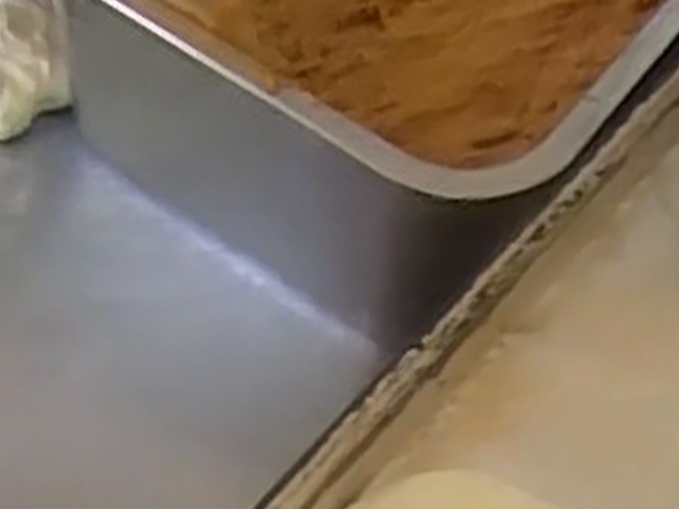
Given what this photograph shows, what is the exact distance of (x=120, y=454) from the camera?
602 millimetres

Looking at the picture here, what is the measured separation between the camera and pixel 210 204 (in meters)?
0.627

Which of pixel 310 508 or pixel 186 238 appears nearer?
pixel 310 508

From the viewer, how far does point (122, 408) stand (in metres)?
0.611

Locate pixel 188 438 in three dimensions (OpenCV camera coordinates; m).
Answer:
(-0.068, 0.083, 0.609)

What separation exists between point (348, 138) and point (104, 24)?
12.4 cm

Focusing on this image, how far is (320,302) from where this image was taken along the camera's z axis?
64.6 centimetres

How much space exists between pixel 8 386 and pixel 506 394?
10.55 inches

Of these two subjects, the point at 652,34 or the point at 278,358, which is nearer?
the point at 652,34

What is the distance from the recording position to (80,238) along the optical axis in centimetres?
62.9

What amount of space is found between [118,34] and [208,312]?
0.143 meters

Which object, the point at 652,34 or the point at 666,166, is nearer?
the point at 666,166

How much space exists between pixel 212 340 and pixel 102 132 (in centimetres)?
11.0

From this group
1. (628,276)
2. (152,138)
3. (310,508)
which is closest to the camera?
(310,508)

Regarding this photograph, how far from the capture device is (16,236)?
0.624 meters

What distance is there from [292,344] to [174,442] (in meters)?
0.071

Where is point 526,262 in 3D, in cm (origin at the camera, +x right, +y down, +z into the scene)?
(5.6, 0.3, 41.6)

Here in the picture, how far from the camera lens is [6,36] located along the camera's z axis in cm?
64.7

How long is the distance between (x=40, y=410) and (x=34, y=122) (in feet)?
0.473

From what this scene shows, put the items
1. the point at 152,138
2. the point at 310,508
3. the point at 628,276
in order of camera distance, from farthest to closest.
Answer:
the point at 152,138
the point at 628,276
the point at 310,508

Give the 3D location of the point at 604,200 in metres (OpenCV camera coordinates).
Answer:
(0.087, -0.018, 0.457)

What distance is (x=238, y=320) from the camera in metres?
0.628

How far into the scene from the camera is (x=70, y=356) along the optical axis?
610mm
